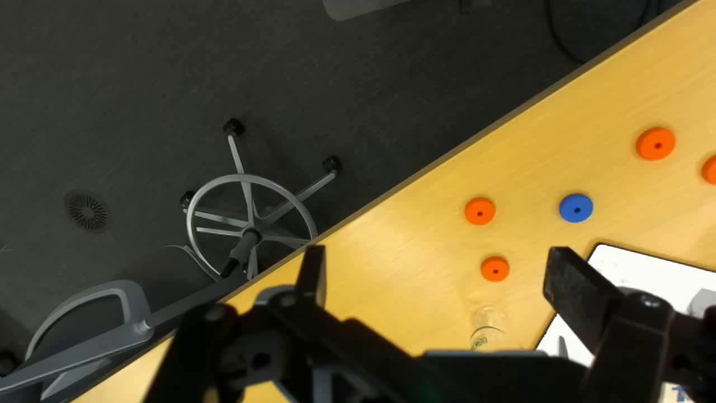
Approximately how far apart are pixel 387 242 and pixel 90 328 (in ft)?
2.45

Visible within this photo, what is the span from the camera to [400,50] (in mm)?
1468

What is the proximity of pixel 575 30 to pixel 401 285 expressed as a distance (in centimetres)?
121.3

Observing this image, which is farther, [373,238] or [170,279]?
[170,279]

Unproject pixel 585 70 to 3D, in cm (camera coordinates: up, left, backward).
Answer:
(14.8, -25.0, -45.4)

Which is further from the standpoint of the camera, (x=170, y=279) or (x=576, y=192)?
(x=170, y=279)

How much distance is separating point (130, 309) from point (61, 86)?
1.38m

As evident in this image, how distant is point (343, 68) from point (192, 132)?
2.339ft

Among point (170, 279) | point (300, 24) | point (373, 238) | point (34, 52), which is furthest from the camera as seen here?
point (34, 52)

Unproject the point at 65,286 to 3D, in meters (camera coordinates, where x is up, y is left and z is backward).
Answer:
(-0.456, 1.627, -2.278)

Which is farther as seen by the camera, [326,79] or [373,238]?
[326,79]

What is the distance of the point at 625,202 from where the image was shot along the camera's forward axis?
19.97 inches

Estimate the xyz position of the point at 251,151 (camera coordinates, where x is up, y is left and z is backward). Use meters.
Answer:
(0.222, 0.458, -1.746)

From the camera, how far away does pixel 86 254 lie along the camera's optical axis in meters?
2.14

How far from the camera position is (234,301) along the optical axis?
68.2 cm

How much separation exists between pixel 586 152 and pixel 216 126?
1.52m

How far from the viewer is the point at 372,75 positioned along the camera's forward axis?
152.4cm

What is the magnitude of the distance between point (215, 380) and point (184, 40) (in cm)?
175.2

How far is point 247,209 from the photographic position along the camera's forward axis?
1.68m

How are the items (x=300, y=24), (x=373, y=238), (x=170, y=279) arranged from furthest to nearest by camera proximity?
(x=300, y=24) > (x=170, y=279) > (x=373, y=238)

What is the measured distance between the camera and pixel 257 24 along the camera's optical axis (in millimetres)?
1510

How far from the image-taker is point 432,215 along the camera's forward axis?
0.55m

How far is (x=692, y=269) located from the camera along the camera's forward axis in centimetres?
52.5
